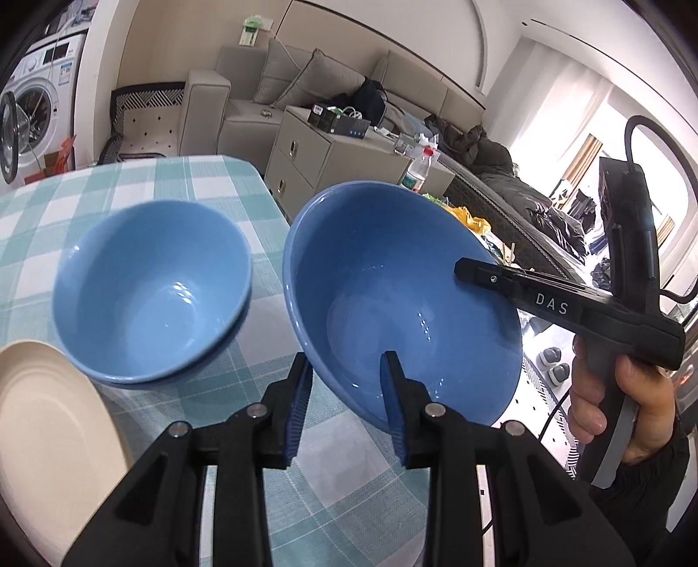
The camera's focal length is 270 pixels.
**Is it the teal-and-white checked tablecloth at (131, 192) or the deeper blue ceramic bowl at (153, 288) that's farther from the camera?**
The teal-and-white checked tablecloth.

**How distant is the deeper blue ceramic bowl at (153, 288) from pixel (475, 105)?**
357.0 centimetres.

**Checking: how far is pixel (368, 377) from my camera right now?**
16.4 centimetres.

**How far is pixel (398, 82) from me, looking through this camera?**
174.1 centimetres.

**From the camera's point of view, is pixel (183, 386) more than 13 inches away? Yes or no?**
No.

